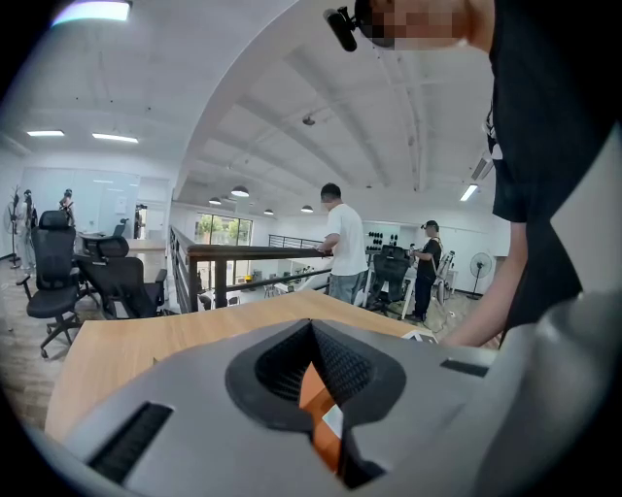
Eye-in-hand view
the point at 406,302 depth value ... 7.6 feet.
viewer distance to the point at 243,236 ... 21.3 feet.
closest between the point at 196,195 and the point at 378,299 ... The point at 378,299.
